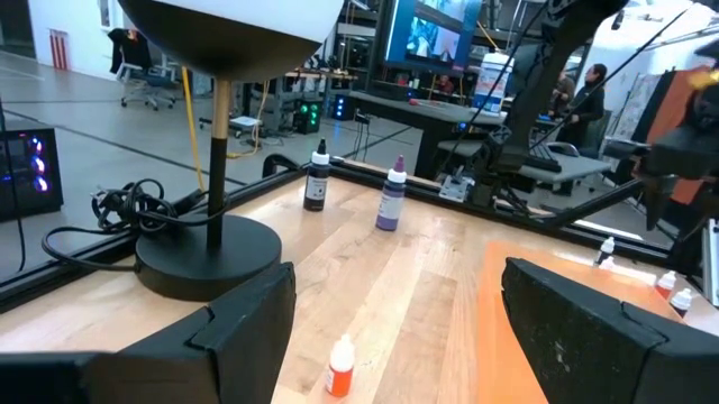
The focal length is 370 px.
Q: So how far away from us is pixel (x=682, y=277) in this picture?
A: 24.1 inches.
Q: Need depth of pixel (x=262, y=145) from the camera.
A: 138.0 inches.
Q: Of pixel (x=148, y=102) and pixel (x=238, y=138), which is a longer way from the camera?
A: Pixel (x=148, y=102).
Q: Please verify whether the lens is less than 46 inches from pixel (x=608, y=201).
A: Yes.
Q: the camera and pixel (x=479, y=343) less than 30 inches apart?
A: Yes.
